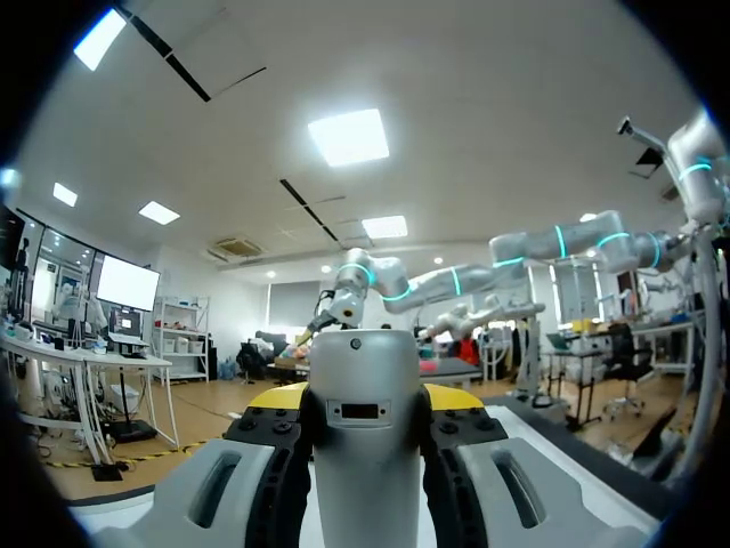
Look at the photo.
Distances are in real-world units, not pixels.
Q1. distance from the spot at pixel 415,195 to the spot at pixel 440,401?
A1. 2.98 metres

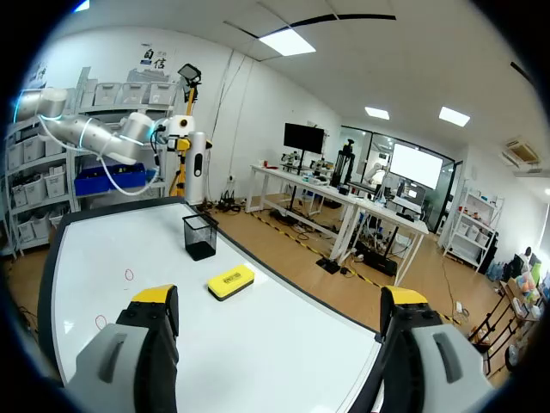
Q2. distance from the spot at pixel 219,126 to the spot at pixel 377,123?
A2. 4.62 metres

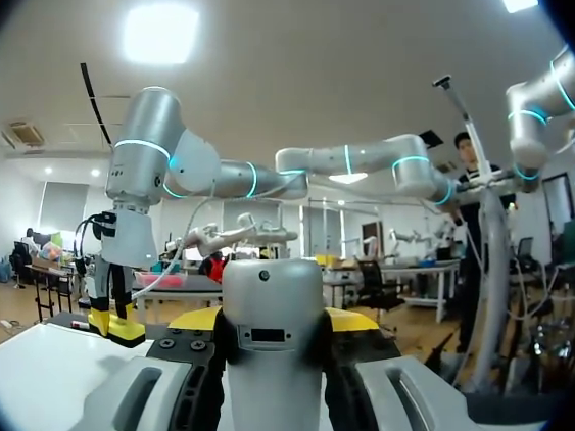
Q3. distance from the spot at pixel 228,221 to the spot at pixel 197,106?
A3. 3.05 metres

